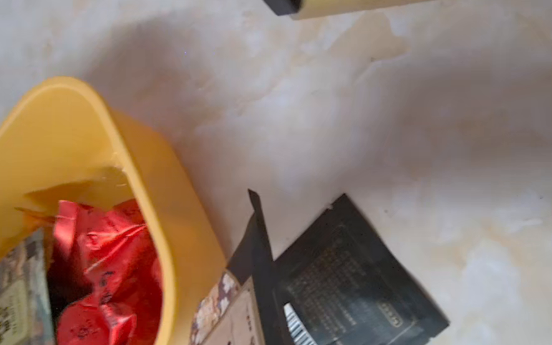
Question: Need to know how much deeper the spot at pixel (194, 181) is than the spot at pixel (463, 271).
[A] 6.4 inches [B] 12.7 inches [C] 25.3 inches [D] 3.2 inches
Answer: [D] 3.2 inches

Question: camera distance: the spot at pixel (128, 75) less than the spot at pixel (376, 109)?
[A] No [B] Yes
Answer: [A] No

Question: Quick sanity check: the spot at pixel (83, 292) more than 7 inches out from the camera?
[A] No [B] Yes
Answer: [B] Yes

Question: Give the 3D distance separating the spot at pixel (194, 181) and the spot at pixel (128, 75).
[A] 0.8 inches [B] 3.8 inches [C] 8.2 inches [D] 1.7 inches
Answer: [B] 3.8 inches

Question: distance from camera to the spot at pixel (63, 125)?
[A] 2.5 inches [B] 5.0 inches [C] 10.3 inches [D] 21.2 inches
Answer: [C] 10.3 inches

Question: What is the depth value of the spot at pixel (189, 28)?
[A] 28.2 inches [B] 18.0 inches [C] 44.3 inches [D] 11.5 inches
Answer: [D] 11.5 inches

